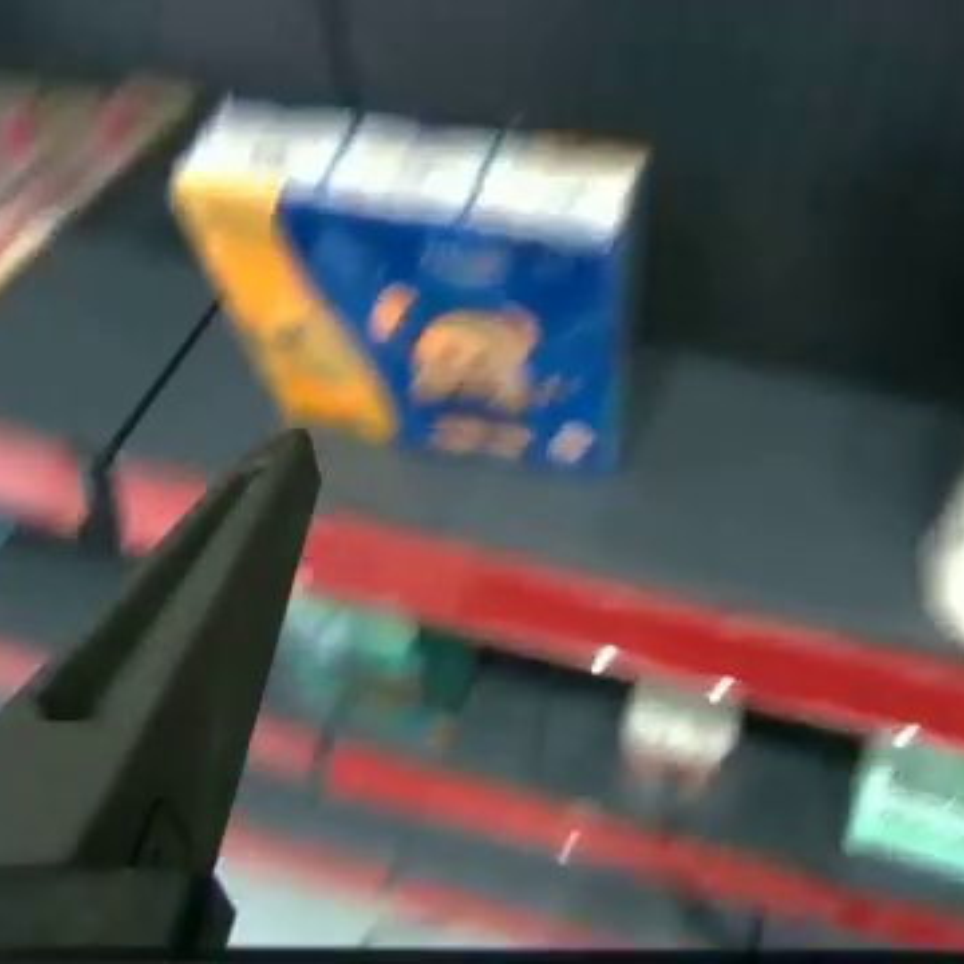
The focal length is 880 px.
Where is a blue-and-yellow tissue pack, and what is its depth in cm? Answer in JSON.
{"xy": [419, 282], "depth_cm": 32.0}
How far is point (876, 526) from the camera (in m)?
0.39
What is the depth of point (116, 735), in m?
0.08
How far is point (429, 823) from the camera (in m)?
1.02
